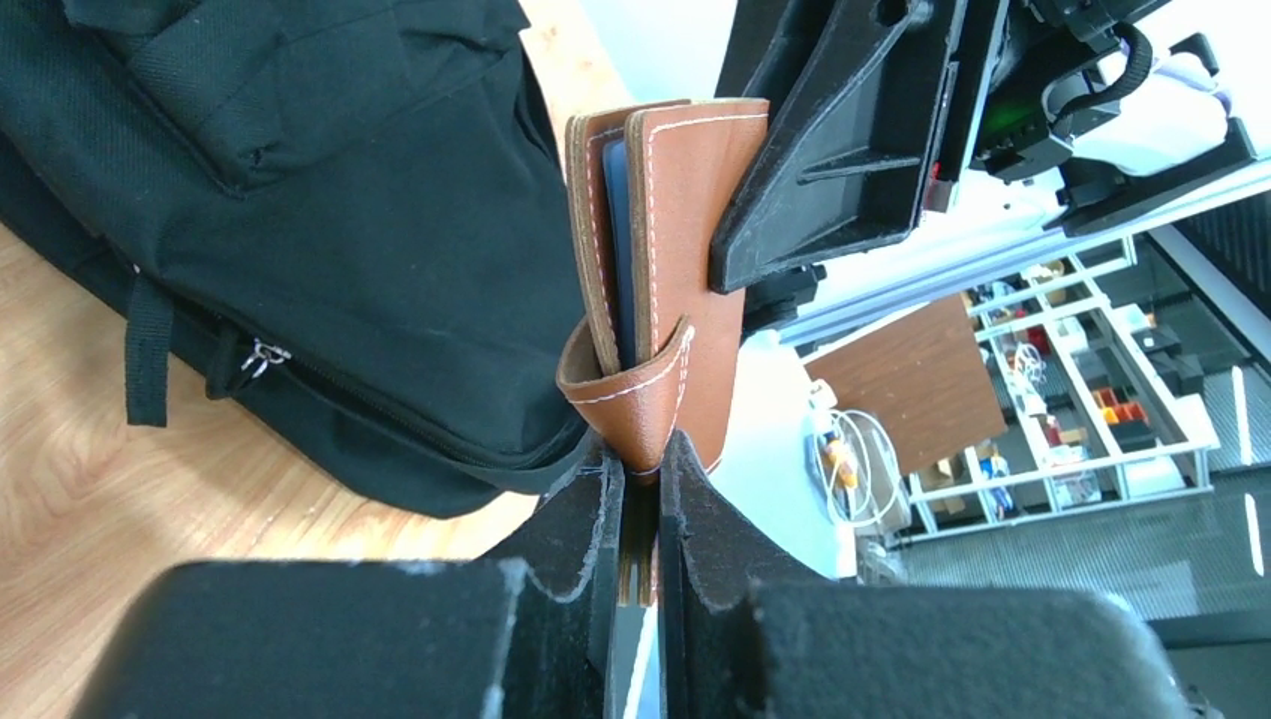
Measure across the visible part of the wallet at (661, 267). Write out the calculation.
True size ≈ 6.9 cm
Edge pixels: (654, 476), (667, 102)
Size in the image = √((667 − 654)² + (476 − 102)²) = 374 px
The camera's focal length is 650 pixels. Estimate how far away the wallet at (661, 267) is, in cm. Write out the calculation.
Distance from the camera = focal length × true size / size in the image = 650 × 6.9 / 374 = 12.0 cm
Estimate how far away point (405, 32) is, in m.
0.270
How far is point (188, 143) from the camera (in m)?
0.188
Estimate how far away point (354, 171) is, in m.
0.254
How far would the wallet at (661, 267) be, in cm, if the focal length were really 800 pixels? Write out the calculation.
Distance from the camera = focal length × true size / size in the image = 800 × 6.9 / 374 = 14.8 cm
